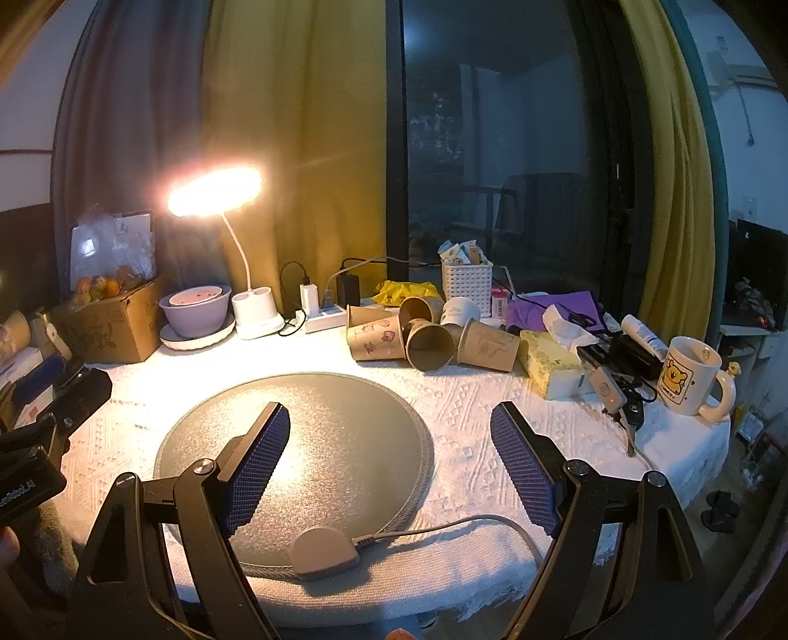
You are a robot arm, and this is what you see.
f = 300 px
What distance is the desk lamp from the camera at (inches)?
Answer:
15.8 inches
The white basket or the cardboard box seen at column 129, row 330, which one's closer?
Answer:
the cardboard box
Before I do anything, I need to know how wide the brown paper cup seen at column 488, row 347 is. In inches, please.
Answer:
2.2 inches
